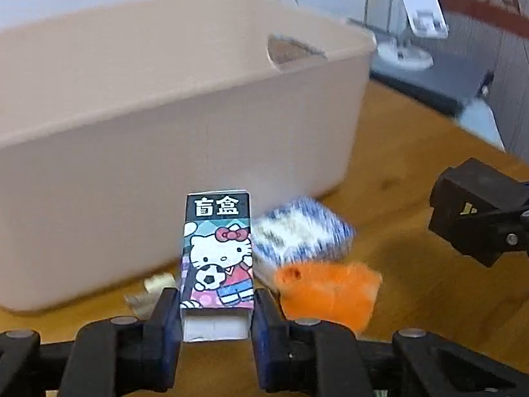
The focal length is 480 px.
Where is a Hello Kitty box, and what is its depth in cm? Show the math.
Location: (218, 263)
Opposite edges: (181, 266), (252, 266)
Span in pixels = 252 - 181 = 71 px
Real span ≈ 2.3 cm
Distance = focal length × real span / span in pixels = 480 × 2.3 / 71 = 15.5 cm
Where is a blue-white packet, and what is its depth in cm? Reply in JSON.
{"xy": [304, 234], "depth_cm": 29.0}
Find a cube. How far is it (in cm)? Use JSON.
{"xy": [475, 209], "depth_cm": 20.2}
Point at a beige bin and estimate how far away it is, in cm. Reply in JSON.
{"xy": [114, 125], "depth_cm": 21.3}
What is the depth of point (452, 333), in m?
0.25
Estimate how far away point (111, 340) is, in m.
0.09
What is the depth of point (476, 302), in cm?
26.7
